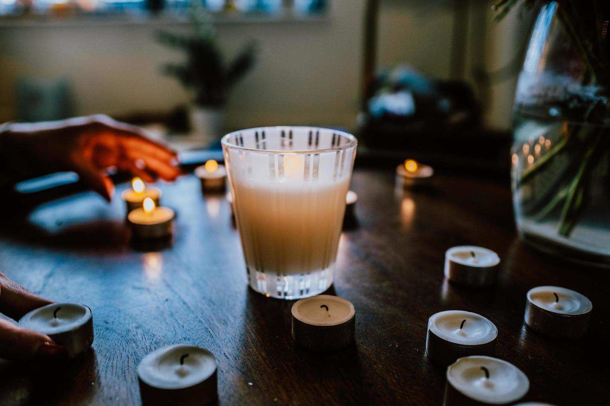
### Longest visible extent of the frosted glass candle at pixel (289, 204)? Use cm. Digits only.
10.1

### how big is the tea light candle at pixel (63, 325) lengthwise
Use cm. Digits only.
3.7

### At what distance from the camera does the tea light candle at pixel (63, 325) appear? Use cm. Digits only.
36.3

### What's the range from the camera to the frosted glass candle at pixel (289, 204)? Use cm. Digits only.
39.3

